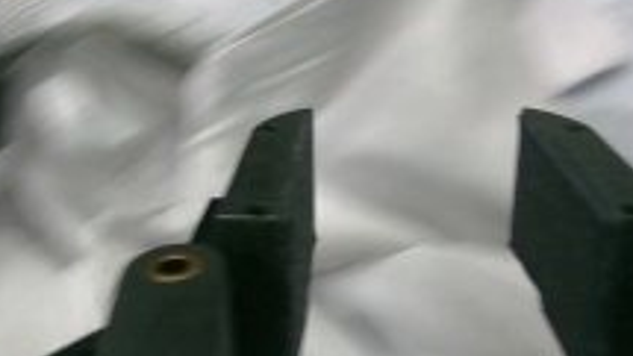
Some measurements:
Prompt: With pixel (534,136) as zero, what's the depth of pixel (369,230)? Give it in cm. Tell me briefly.
Response: The difference in camera distance, pixel (369,230) minus pixel (534,136), is 8.4 centimeters.

Prompt: Give me the range from the camera to pixel (613,313). Give it in cm. Tell me briefly.
Response: From the viewpoint of this photo, pixel (613,313) is 7.4 centimeters away.

Prompt: Pixel (348,201) and pixel (560,295): which one is nearer to the camera? Tell me briefly.
Response: Comparing pixel (348,201) with pixel (560,295), the nearer to the camera is pixel (560,295).

Prompt: distance camera pixel (334,204)
Give it in cm. Tell me briefly.
Response: From where the picture was taken, pixel (334,204) is about 17.6 centimeters away.

Prompt: What distance separates pixel (328,272) from the camera? Give it in cm. Tell me briefly.
Response: The estimated depth of pixel (328,272) from the camera is 17.7 centimeters.

Prompt: Now find how far pixel (328,272) is from pixel (334,204). Give it in cm. Tell me briefly.
Response: Pixel (328,272) lies at a distance from pixel (334,204) of about 1.8 centimeters.

